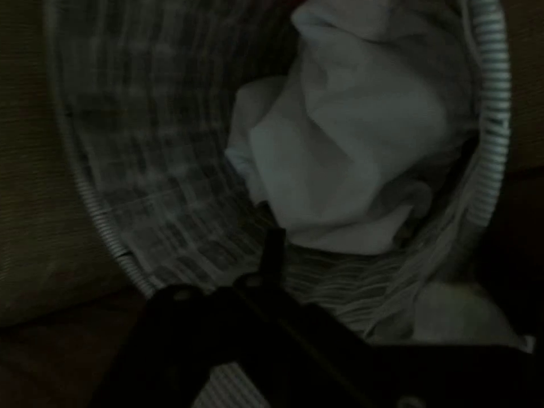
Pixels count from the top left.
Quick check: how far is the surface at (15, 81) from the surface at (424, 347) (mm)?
364 mm.
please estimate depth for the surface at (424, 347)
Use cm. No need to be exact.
9 cm.
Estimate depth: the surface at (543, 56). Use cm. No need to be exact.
34 cm.
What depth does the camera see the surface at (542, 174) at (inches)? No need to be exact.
14 in.
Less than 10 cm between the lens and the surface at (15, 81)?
No.
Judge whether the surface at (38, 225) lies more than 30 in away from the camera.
No.
